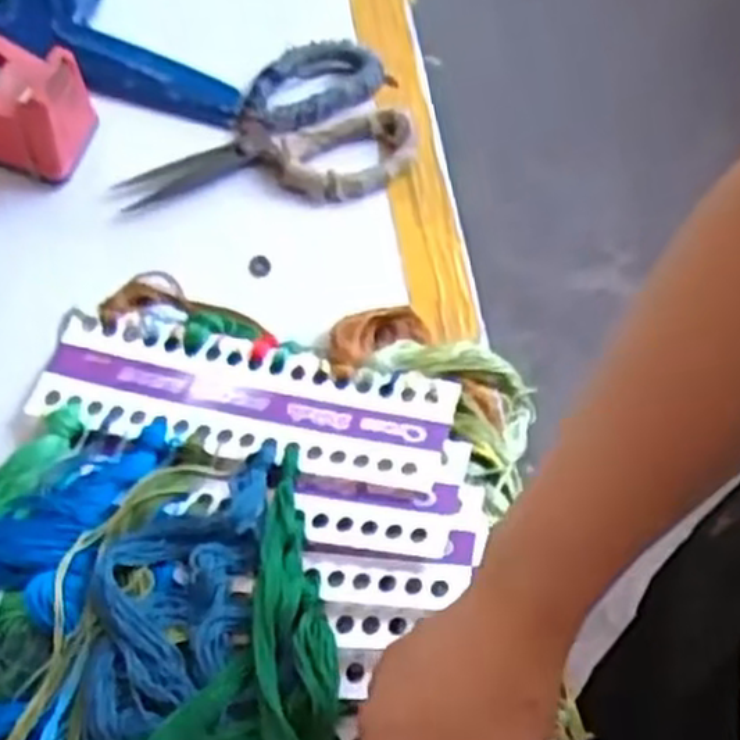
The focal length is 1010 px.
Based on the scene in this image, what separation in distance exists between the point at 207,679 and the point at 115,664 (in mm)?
46

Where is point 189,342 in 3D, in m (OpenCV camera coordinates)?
(-0.110, -0.016, 0.612)

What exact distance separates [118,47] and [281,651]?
43.3cm

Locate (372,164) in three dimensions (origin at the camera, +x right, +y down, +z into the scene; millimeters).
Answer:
(1, -135, 692)

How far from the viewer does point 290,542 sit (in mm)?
516

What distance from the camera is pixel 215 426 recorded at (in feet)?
1.90

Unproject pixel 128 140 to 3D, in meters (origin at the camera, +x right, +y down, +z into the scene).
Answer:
(-0.170, -0.159, 0.721)

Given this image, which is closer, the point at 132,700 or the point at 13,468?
the point at 132,700

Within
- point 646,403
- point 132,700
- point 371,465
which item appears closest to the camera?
point 646,403

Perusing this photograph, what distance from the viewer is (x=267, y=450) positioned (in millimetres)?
563

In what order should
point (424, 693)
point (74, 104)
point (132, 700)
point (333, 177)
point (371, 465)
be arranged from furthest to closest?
point (333, 177), point (74, 104), point (371, 465), point (132, 700), point (424, 693)

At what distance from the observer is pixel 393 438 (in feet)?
1.87

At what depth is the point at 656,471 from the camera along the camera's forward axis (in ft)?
1.21

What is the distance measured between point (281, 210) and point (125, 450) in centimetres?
20.6

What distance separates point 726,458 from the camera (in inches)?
14.79

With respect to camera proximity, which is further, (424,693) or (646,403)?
(424,693)

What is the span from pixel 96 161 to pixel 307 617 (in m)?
0.40

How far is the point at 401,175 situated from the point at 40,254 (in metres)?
0.24

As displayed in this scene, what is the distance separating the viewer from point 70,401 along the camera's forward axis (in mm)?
585

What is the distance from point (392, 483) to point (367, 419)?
1.88 inches

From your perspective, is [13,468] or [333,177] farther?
[333,177]

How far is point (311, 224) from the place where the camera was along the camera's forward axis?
0.68 meters

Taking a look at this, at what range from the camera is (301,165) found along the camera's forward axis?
687mm
